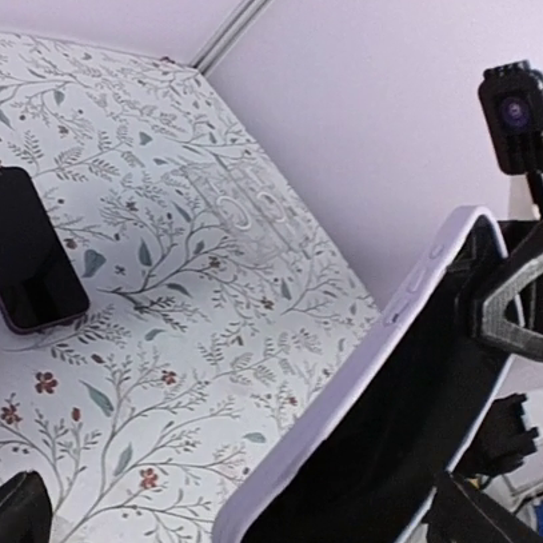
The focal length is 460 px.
Estimate the left/right move needed to align the gripper with the floral table cover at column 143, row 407.
A. 7.0cm to the left
B. 7.0cm to the right
A. 7.0cm to the left
Estimate the left/right move needed to align the gripper with the black-screened phone at column 334, row 523.
A. 2.9cm to the left
B. 2.9cm to the right
B. 2.9cm to the right
Estimate the left/right move needed to align the gripper with the phone case at column 280, row 466. In cm, please.
1.1cm to the right
Estimate the left/right move needed to align the gripper with the black phone at column 40, row 292.
A. 14.2cm to the left
B. 14.2cm to the right
A. 14.2cm to the left
Can you tell how far the black phone at column 40, row 292 is from the camera?
A. 18.5cm
B. 30.8cm
C. 6.7cm
D. 11.1cm
B. 30.8cm
If I'm looking through this camera, how far away is the phone case at column 280, row 466?
A. 19.8cm
B. 10.9cm
B. 10.9cm
Question for the scene: gripper goes 8cm ahead in its facing direction — is the floral table cover still beyond it?
A. No
B. Yes
B. Yes
